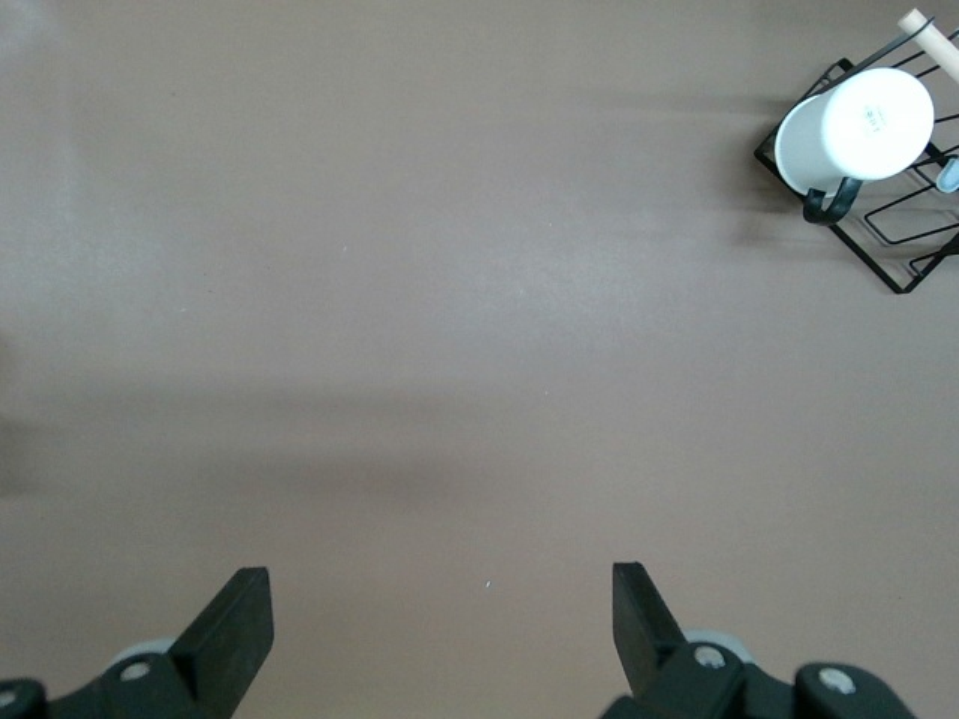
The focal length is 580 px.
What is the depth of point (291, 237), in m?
0.617
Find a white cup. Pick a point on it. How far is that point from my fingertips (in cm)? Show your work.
Where the fingertips would meet: at (445, 572), depth ≈ 16.4 cm
White cup: at (863, 131), depth ≈ 46.6 cm
Forward = object depth - fingertip depth = 46.6 - 16.4 = 30.2 cm
Right of the fingertips ≈ 32.0 cm
Down from the fingertips ≈ -24.7 cm
Distance = √(forward² + right² + down²) = √(30.2² + 32.0² + (-24.7)²) = 50.5 cm
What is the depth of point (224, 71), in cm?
60.4
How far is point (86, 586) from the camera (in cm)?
64.1
